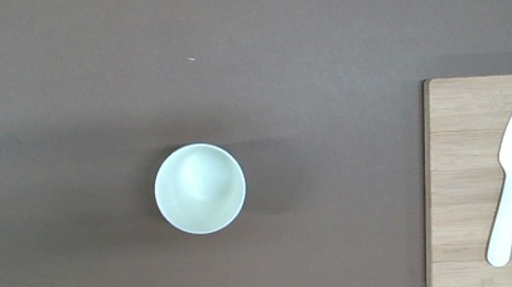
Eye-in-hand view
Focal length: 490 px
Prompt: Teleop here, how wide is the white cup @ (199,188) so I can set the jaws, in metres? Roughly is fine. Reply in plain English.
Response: A grasp on the white cup @ (199,188) requires a jaw opening of about 0.08 m.

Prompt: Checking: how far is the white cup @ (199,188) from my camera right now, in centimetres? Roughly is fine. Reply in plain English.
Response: Relative to the camera, the white cup @ (199,188) sits at a depth of 49 cm.

